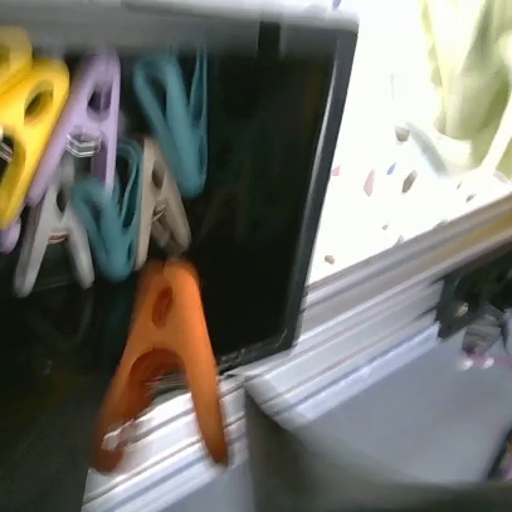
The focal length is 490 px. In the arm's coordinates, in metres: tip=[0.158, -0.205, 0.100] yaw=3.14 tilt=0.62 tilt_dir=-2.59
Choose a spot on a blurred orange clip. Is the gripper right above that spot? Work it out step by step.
Blurred orange clip: pixel (157, 359)
Spot straight below the gripper: (86, 284)
Error right in the picture ≈ -0.007 m, after correcting for the viewing angle (in raw pixels, the point is right of the landing spot)
Error up in the picture ≈ 0.014 m, after correcting for the viewing angle (in raw pixels, the point is below the landing spot)
Picture right, in the arm's axes = (cos(yaw), sin(yaw)) = (cos(3.14), sin(3.14)) = (-1.000, 0.002)
Picture up, in the arm's axes = (-sin(yaw), cos(yaw)) = (-0.002, -1.000)
Move = error right × picture right + error up × picture up = -0.007 × (-1.000, 0.002) + 0.014 × (-0.002, -1.000) = (0.007, -0.014) m
New position = tip + move = (0.158, -0.205) + (0.007, -0.014) = (0.165, -0.219) m
Length of the move = √(0.007² + (-0.014)²) = 0.016 m
Lined up (within 0.02 m)? 0.016 < 0.02, so yes
